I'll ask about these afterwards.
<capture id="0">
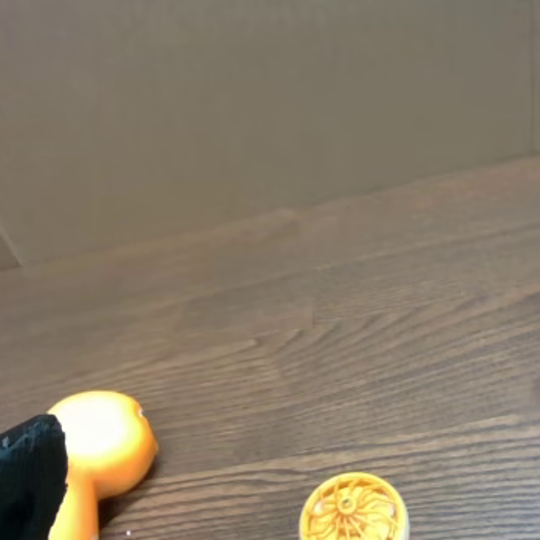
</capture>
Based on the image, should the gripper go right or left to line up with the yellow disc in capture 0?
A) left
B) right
B
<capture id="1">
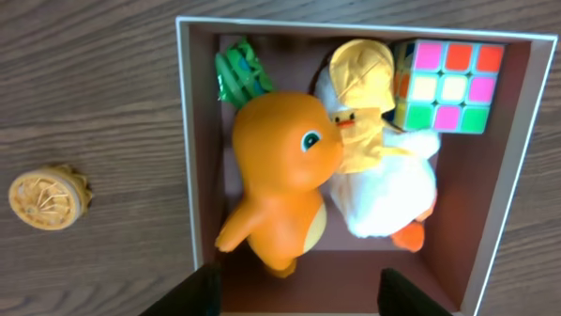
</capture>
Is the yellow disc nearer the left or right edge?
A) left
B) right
A
